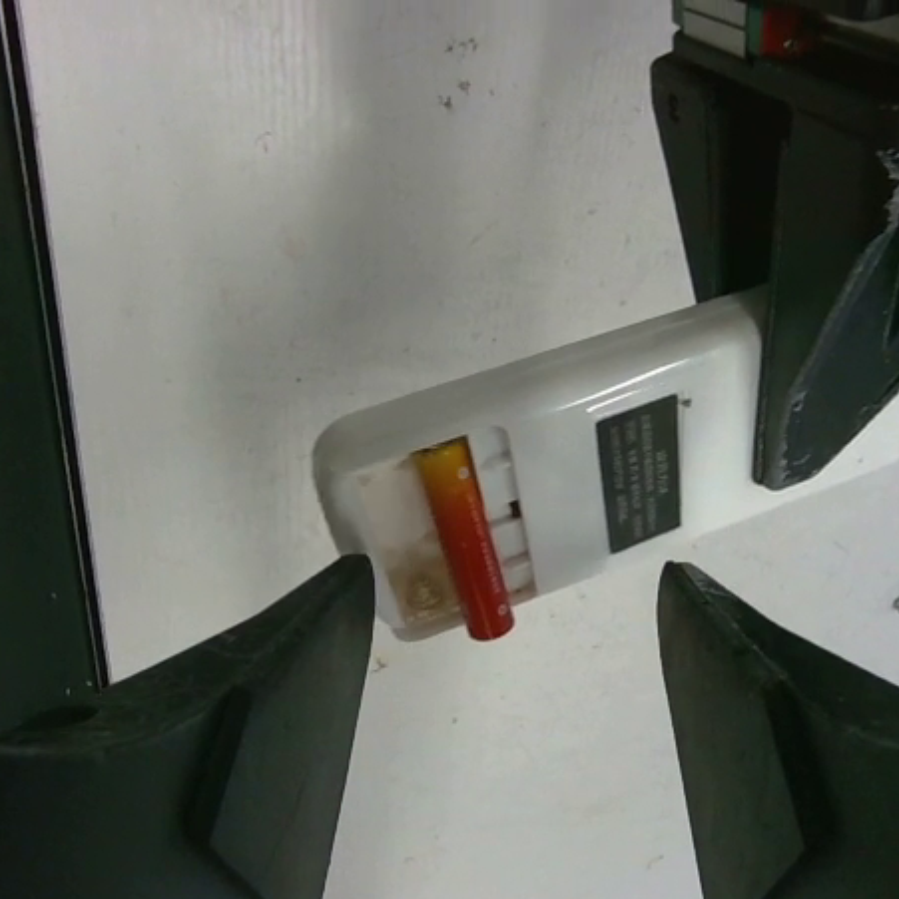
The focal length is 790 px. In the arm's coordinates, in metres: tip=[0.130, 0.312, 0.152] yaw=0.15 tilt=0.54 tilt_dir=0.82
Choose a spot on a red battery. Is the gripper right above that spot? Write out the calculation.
Red battery: pixel (445, 467)
Where the gripper would land: (499, 555)
Offset right in the picture ≈ -0.011 m
Offset up in the picture ≈ 0.023 m
Picture right, in the arm's axes = (cos(yaw), sin(yaw)) = (cos(0.15), sin(0.15)) = (0.989, 0.149)
Picture up, in the arm's axes = (-sin(yaw), cos(yaw)) = (-0.149, 0.989)
Move = offset right × picture right + offset up × picture up = -0.011 × (0.989, 0.149) + 0.023 × (-0.149, 0.989) = (-0.014, 0.021) m
Target = tip + move = (0.130, 0.312) + (-0.014, 0.021) = (0.116, 0.333) m
Length of the move = √((-0.014)² + 0.021²) = 0.025 m
Lined up (within 0.02 m)? 0.025 ≥ 0.02, so no
